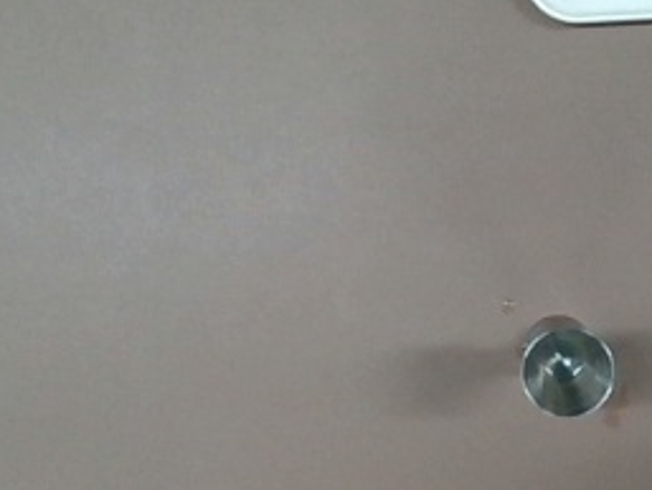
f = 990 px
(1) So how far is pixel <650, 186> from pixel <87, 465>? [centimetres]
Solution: 40.4 cm
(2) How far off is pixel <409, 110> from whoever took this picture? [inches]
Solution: 24.5 in
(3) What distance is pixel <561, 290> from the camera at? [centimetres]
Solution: 60.8 cm
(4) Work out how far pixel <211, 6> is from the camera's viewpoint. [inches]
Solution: 25.1 in
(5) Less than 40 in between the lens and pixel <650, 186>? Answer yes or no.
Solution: Yes
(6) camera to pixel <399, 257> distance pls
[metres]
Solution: 0.623 m
